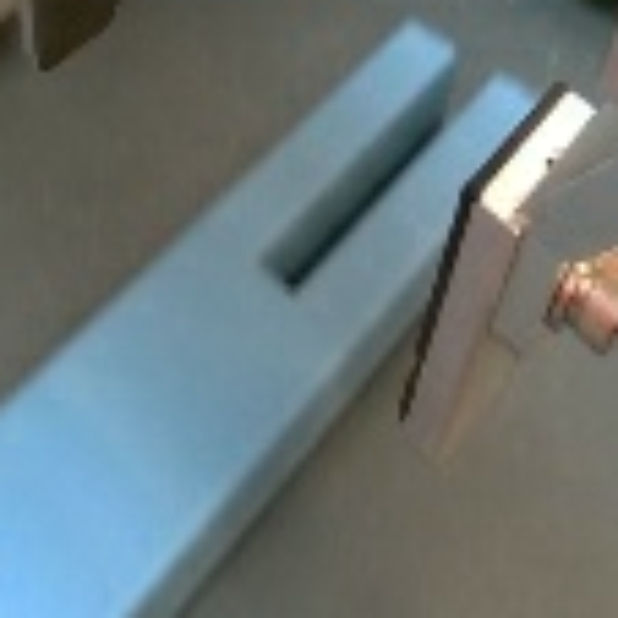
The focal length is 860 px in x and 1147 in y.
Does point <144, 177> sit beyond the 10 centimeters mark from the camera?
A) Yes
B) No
A
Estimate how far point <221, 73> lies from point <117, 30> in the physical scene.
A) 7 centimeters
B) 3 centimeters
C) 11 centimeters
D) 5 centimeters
B
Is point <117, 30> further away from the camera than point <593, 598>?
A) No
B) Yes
B
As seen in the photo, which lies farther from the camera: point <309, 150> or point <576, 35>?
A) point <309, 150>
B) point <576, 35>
B
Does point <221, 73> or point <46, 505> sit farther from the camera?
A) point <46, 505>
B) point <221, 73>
B
